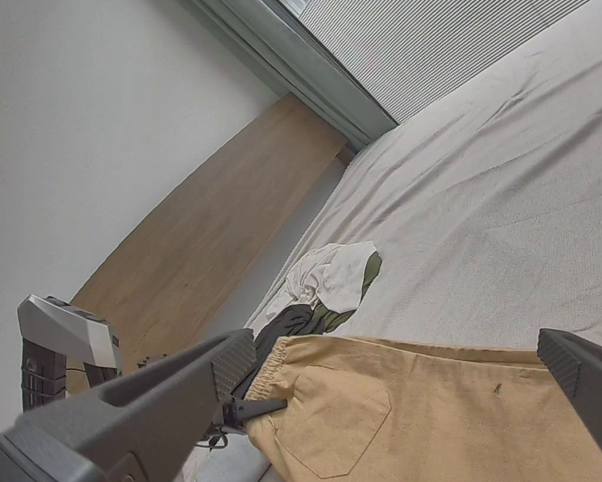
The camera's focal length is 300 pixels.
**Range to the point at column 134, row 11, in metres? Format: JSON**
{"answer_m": 1.216}

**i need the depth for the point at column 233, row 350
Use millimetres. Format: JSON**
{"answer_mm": 96}

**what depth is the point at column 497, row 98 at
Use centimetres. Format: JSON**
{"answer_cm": 58.2}

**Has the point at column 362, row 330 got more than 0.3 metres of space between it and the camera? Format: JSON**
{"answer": true}

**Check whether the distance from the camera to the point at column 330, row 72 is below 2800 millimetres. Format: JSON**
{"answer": true}

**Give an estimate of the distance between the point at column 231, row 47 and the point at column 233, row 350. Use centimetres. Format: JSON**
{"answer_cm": 167.8}

